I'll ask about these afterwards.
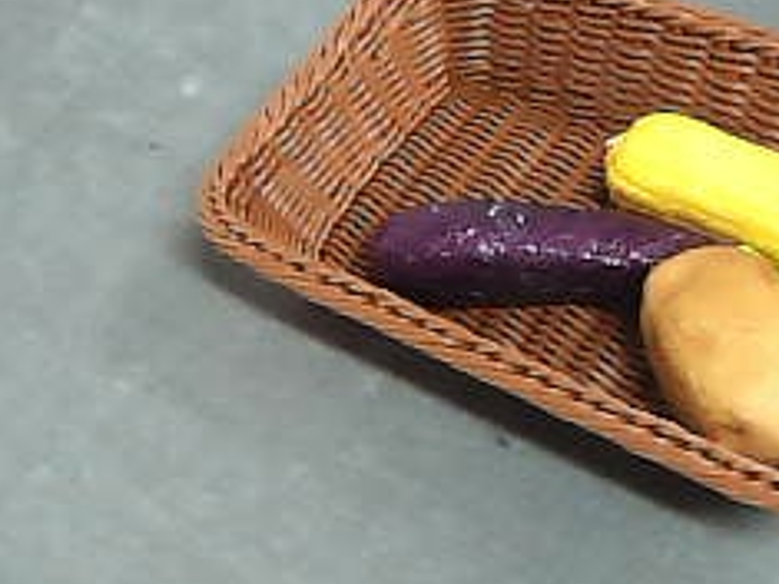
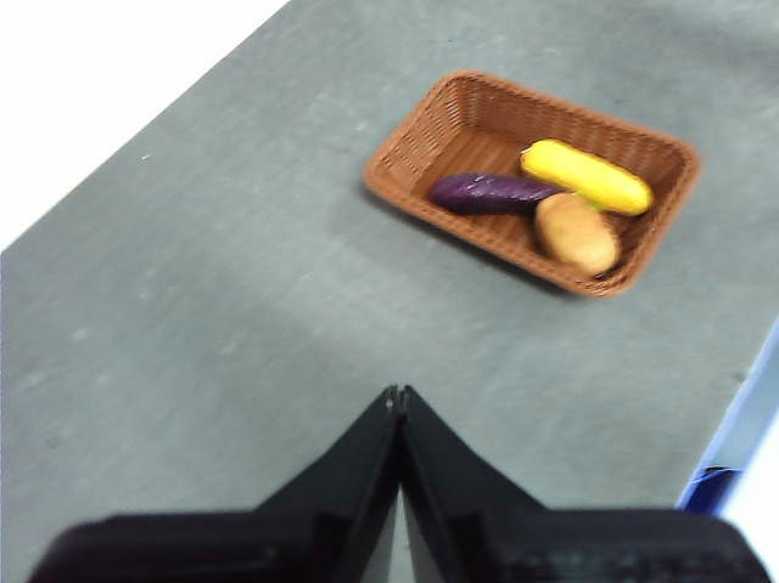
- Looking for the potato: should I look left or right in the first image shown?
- Right
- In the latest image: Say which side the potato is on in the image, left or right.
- Right
